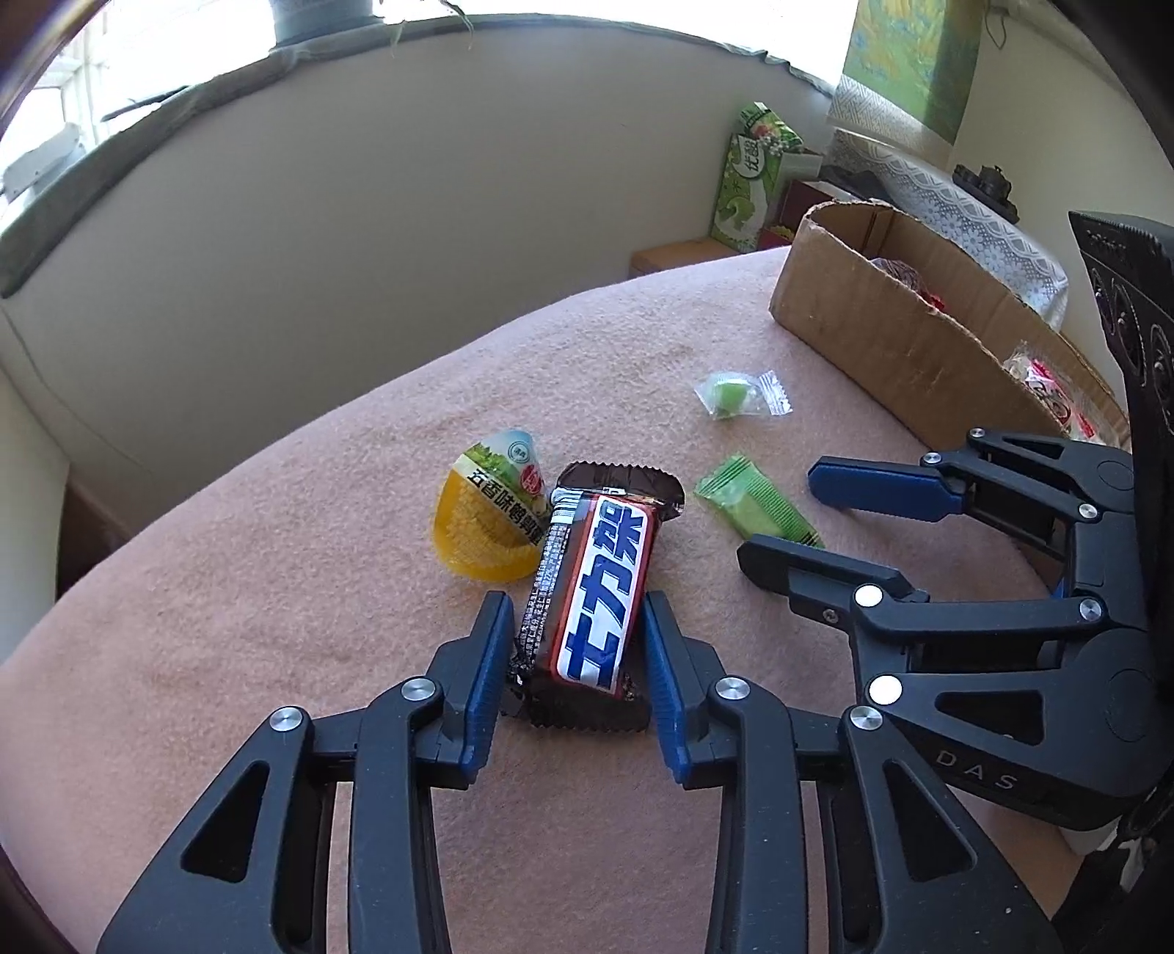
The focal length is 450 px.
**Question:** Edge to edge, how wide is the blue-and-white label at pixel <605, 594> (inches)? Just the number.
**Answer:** 0.6

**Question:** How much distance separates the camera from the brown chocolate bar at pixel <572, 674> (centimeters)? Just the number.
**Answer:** 10.0

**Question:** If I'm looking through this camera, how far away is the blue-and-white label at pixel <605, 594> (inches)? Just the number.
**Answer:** 4.3

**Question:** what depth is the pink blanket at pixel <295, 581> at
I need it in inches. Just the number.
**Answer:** 4.9

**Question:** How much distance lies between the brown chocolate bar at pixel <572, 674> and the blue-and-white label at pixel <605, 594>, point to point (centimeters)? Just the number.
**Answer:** 2.1

